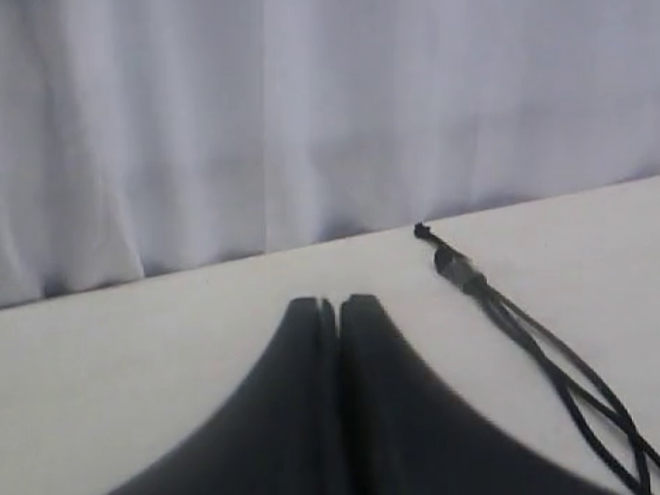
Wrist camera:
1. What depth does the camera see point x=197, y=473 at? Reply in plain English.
6.7 cm or so.
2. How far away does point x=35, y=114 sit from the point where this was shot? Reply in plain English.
That's 57.0 cm.
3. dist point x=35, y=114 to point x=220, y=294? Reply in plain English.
The distance is about 23.1 cm.
